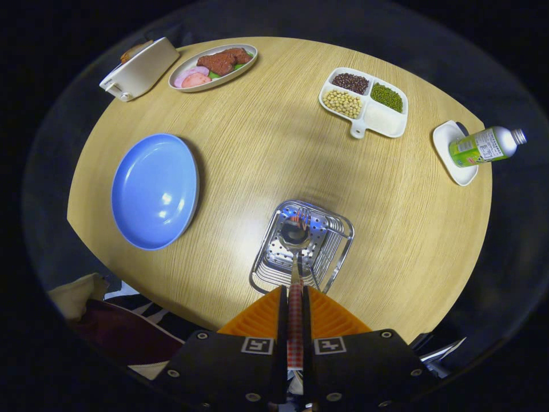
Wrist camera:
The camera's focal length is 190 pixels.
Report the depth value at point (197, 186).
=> 9.6 in
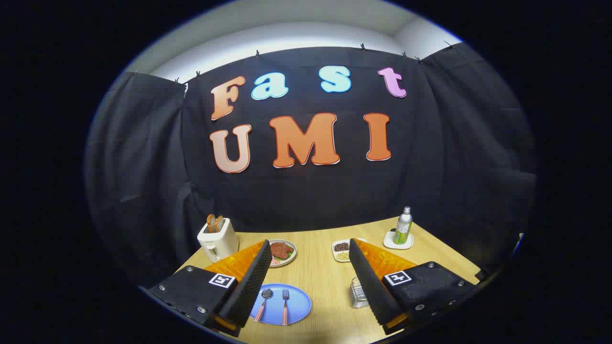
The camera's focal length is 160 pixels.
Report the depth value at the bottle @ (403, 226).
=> 19.7 in
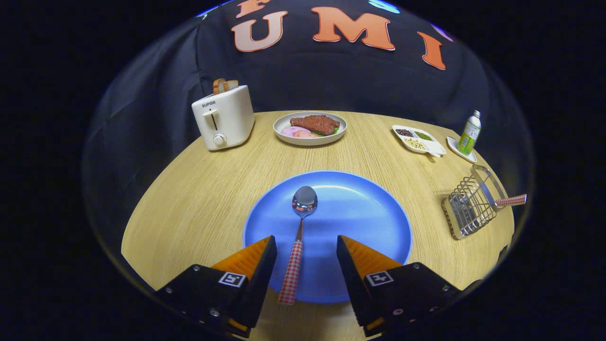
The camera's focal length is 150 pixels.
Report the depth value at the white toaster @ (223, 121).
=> 12.1 in
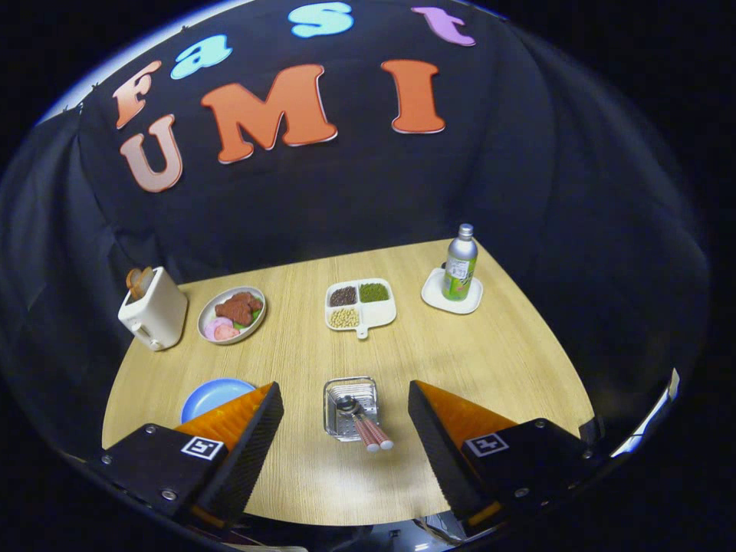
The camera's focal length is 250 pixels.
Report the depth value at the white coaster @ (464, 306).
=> 20.5 in
